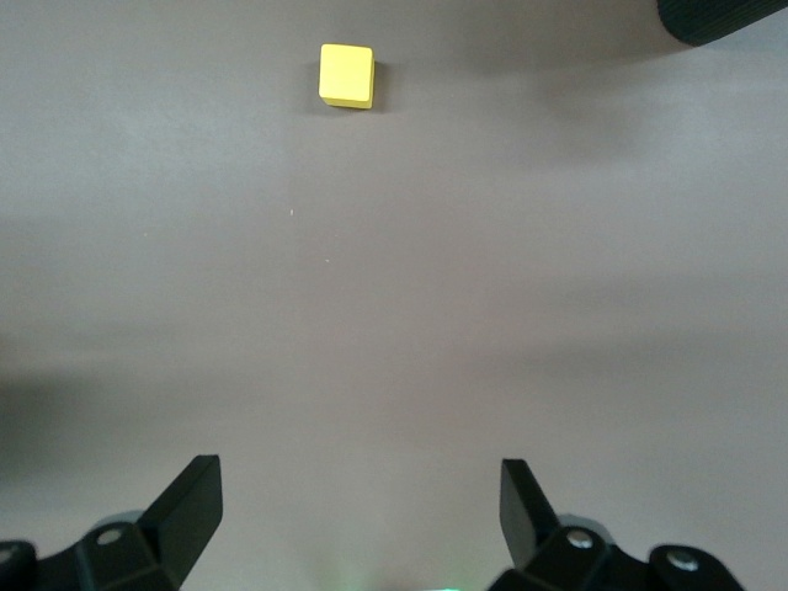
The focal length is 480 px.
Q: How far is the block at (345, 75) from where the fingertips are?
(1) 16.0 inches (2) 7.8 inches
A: 1
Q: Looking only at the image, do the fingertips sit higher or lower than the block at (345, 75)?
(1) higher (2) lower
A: 2
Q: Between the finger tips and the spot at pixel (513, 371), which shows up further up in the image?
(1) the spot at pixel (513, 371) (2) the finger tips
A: 1
